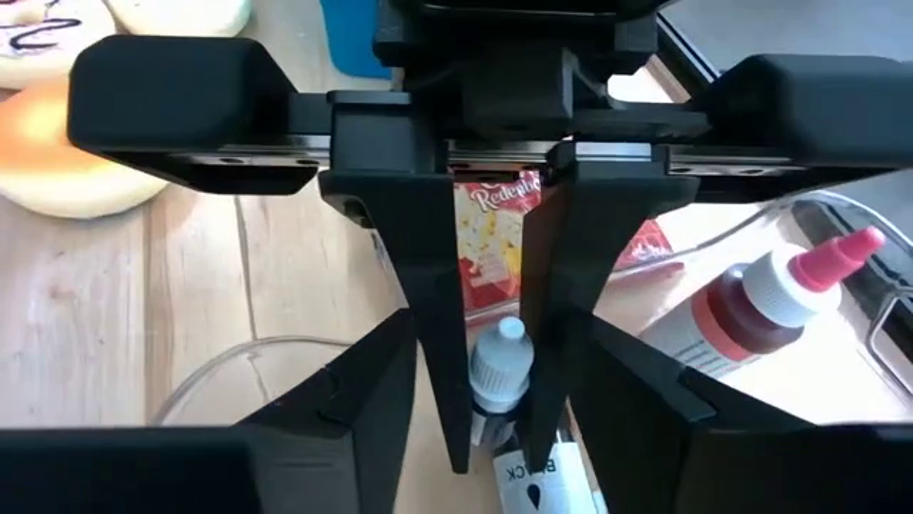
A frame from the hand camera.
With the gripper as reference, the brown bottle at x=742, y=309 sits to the right.
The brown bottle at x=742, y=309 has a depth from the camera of 17 centimetres.
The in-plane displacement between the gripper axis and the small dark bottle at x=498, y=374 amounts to 0 centimetres to the left and 1 centimetre down.
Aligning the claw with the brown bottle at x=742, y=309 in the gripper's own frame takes 9 centimetres to the right and 2 centimetres down.
